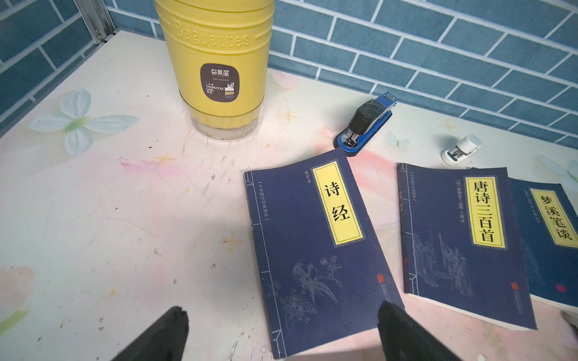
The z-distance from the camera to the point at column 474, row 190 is 0.271 m.
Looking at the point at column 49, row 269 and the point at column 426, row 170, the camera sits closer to the point at column 49, row 269.
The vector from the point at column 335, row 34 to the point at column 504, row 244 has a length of 0.384 m.
